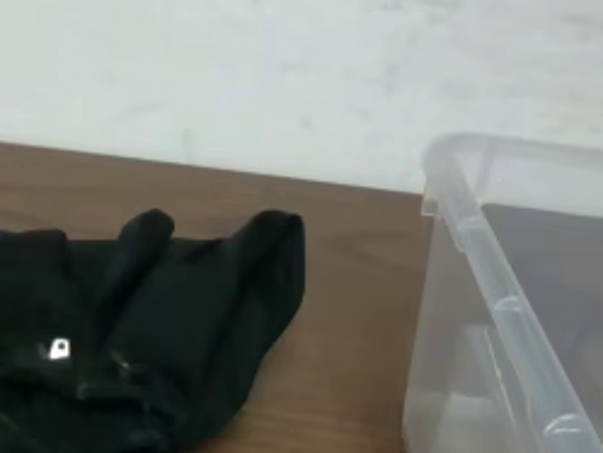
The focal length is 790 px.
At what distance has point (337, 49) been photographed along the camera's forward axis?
0.580m

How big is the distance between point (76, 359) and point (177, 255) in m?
0.072

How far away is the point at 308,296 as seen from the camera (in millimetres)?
465

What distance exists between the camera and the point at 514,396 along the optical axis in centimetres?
19.3

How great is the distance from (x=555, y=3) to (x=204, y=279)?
36.6cm

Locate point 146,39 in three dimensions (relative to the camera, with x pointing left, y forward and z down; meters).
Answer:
(0.113, 0.571, -0.134)

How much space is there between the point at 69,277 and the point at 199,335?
0.221 ft

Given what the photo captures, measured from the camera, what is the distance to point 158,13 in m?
0.565

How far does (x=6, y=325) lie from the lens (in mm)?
300

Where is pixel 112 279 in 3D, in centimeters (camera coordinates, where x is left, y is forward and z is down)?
(8.1, 33.1, 2.3)

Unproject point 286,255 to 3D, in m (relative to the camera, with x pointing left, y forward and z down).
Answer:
(0.008, 0.362, 0.014)

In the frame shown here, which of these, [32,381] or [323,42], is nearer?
[32,381]

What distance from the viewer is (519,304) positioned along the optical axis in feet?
0.738

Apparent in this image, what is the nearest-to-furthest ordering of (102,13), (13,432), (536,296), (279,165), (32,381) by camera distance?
1. (13,432)
2. (32,381)
3. (536,296)
4. (102,13)
5. (279,165)

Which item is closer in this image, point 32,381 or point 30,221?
point 32,381

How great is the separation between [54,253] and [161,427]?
4.30 inches

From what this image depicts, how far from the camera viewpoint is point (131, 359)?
0.300 metres

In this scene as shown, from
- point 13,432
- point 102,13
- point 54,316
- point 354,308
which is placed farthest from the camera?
point 102,13

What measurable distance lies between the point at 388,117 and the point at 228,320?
1.021ft

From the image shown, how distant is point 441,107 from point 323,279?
7.40 inches

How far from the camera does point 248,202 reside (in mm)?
569

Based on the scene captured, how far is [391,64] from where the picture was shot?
1.921 feet

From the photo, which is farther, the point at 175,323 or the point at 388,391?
the point at 388,391
